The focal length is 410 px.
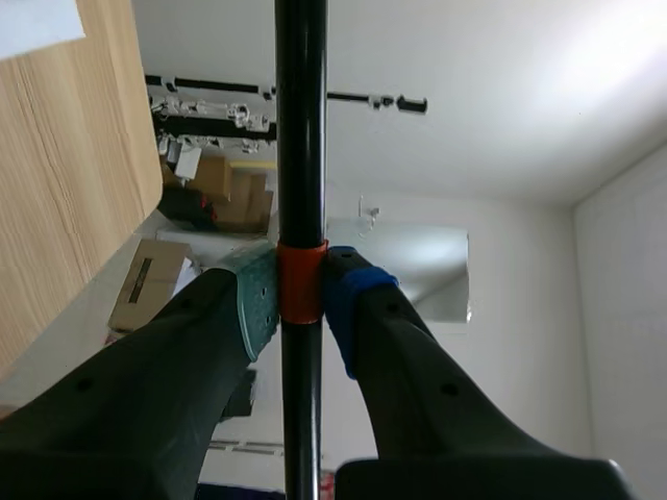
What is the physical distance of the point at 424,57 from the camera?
1476 millimetres

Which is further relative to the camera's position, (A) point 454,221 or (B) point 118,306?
(A) point 454,221

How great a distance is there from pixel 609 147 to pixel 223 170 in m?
1.89

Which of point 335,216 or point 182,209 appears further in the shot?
point 335,216

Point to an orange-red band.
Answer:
(303, 279)

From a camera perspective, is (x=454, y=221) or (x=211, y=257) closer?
(x=211, y=257)

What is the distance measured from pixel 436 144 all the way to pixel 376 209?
2.182 ft

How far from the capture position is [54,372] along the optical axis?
1502 mm

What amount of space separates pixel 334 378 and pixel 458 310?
2.751 ft

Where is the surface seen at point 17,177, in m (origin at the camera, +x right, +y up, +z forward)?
(-0.281, 0.061, 0.350)

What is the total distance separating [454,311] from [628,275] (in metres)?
0.90

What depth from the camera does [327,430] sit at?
2.18 m

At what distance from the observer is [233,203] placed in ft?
7.76

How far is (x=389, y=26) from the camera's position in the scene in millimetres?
1356

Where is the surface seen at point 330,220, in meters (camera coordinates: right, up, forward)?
(-0.058, 0.173, 2.586)

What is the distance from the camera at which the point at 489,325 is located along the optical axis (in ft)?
7.88

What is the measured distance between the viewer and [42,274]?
0.39m

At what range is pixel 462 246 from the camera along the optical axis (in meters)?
2.53
